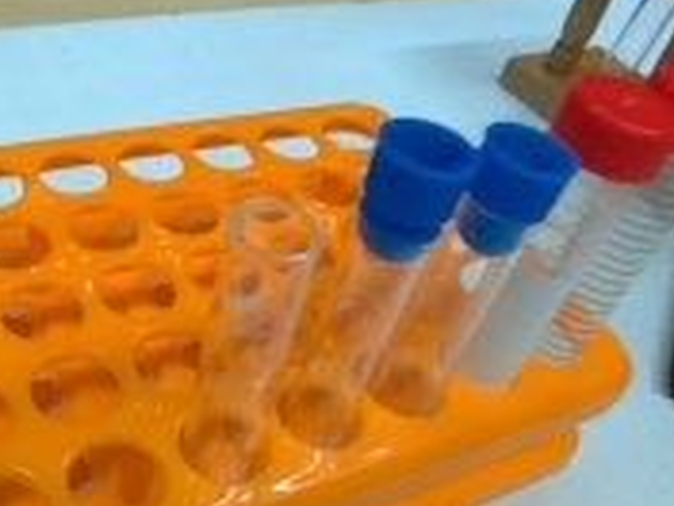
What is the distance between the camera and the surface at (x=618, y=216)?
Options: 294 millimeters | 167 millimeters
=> 167 millimeters
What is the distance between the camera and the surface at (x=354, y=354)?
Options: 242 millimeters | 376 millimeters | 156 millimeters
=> 156 millimeters
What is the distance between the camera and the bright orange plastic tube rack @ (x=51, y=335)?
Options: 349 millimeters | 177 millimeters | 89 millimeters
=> 177 millimeters
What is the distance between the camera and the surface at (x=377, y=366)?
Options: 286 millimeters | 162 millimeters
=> 162 millimeters
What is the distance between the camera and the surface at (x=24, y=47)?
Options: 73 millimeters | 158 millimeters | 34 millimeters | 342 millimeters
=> 342 millimeters
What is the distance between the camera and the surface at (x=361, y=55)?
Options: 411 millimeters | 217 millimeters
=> 411 millimeters
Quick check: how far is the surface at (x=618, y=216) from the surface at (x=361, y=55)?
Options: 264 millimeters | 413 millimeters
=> 264 millimeters
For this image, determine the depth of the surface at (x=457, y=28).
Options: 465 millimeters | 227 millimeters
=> 465 millimeters
